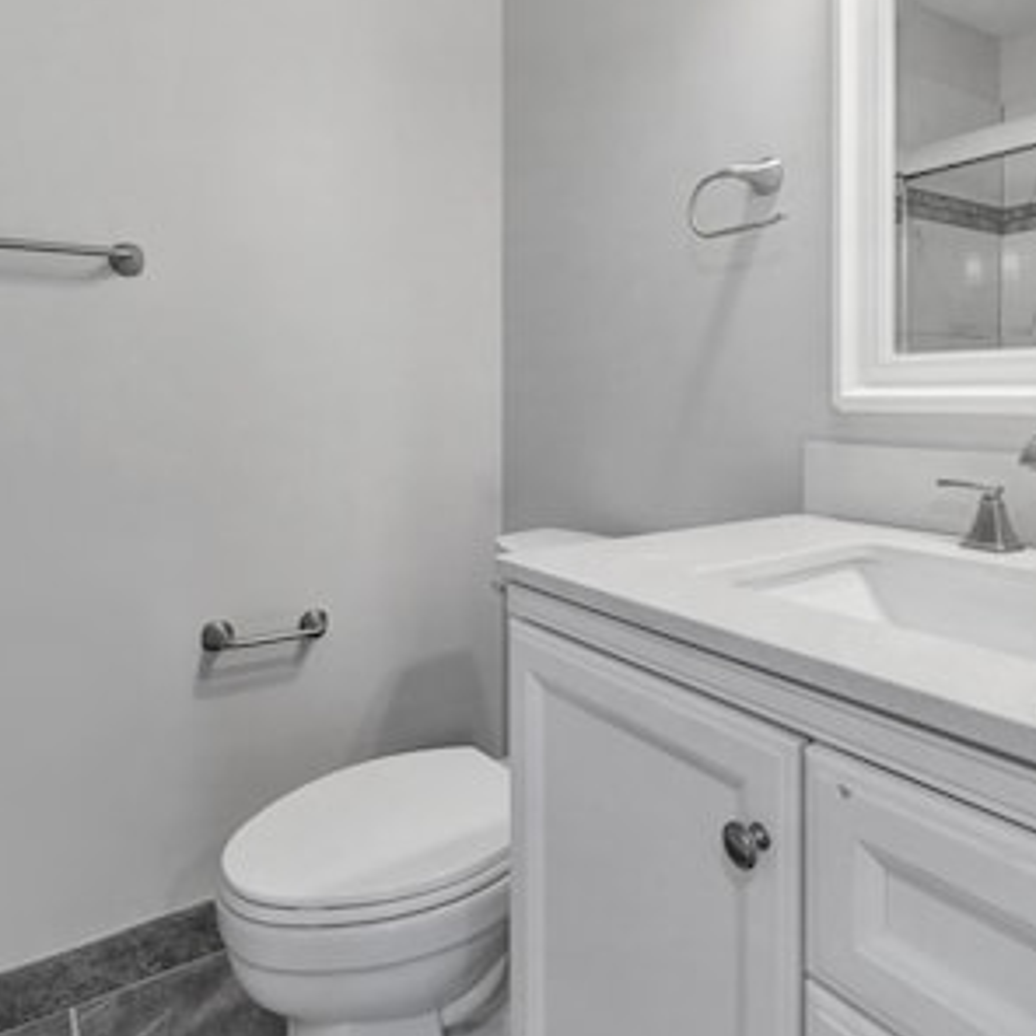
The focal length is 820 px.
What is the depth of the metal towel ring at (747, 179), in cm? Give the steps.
Endpoints: (684, 215), (785, 215)
Actual span ≈ 15.0 cm
Span in pixels = 785 − 684 = 101 px
Distance = focal length × actual span / span in pixels = 820 × 15.0 / 101 = 121.8 cm
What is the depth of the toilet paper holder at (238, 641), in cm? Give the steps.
Endpoints: (199, 640), (330, 624)
Actual span ≈ 23.8 cm
Span in pixels = √((330 − 199)² + (640 − 624)²) = 132 px
Distance = focal length × actual span / span in pixels = 820 × 23.8 / 132 = 147.8 cm
